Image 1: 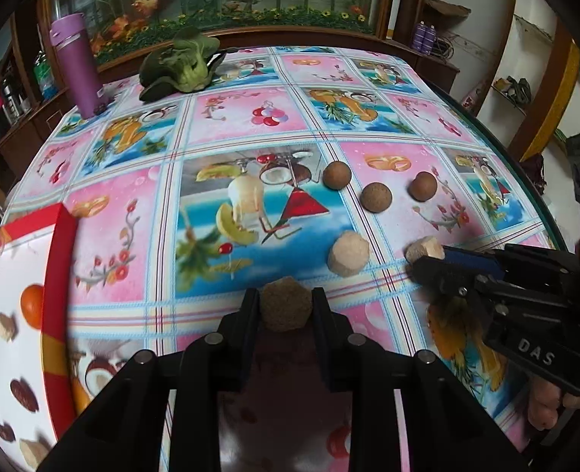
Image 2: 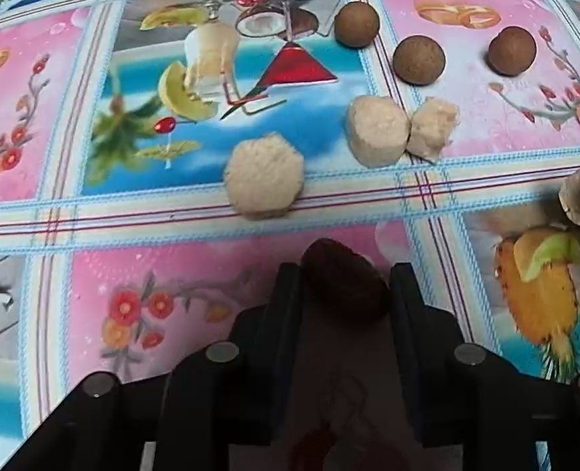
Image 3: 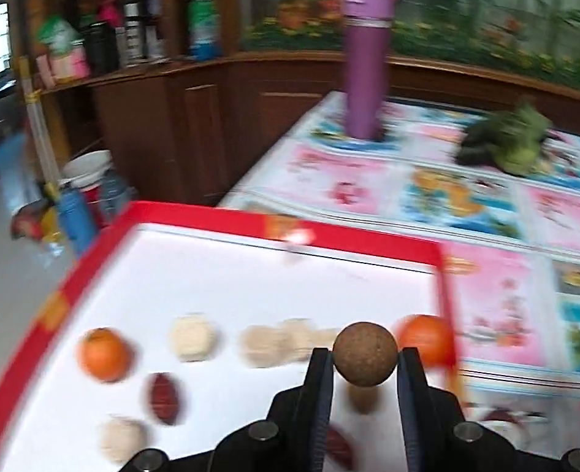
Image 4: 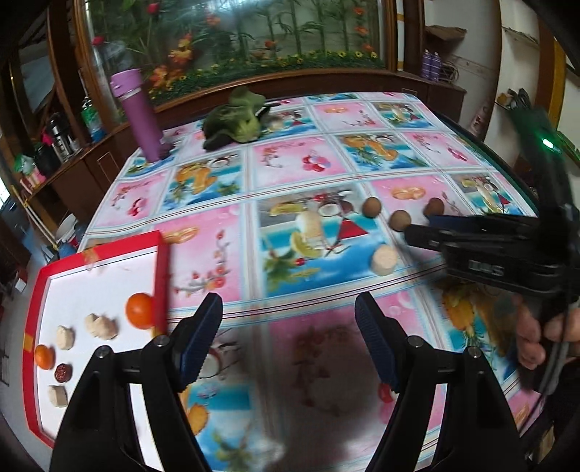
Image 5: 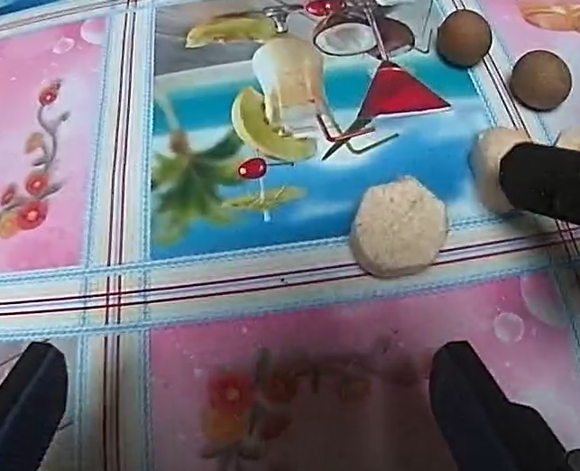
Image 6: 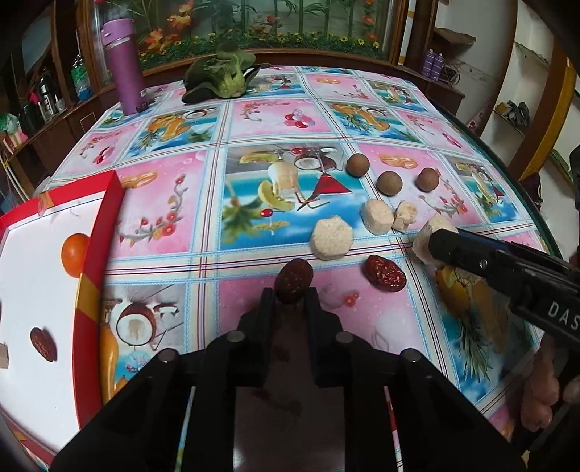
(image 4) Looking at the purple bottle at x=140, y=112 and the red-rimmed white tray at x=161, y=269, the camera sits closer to the red-rimmed white tray.
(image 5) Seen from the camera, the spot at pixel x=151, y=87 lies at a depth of 8 in.
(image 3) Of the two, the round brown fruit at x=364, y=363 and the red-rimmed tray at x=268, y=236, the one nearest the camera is the round brown fruit.
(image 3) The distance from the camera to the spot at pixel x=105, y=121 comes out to 56 in.
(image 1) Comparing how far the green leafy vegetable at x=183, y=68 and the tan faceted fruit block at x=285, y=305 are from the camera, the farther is the green leafy vegetable.
